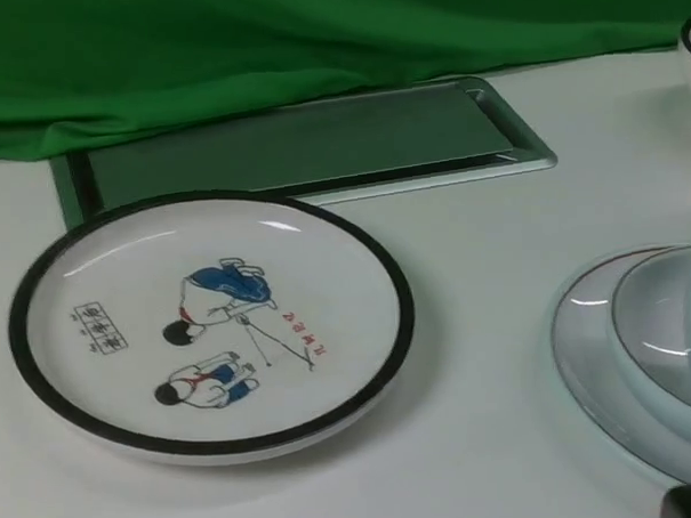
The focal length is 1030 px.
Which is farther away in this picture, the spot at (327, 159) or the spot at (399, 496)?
The spot at (327, 159).
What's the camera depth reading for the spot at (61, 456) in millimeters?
441 mm.
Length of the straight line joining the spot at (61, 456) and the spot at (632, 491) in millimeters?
245 mm.
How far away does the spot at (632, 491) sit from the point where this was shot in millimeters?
436 mm.
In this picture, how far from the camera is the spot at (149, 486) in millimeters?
429 mm.
